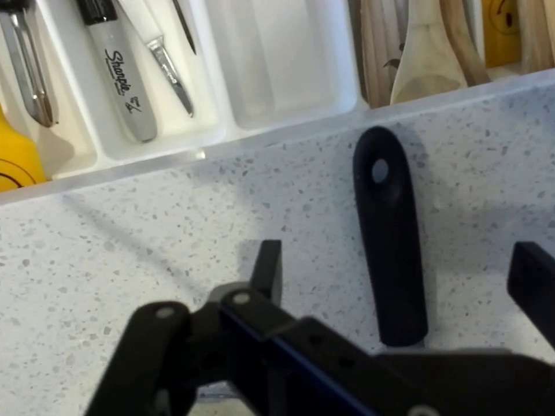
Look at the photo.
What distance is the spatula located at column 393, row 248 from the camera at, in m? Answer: 0.196 m
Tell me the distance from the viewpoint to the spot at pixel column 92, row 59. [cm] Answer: 32.2 cm
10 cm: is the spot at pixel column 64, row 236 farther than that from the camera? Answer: Yes
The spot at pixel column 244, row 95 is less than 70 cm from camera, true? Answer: Yes
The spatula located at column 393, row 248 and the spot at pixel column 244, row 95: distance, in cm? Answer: 19.6 cm
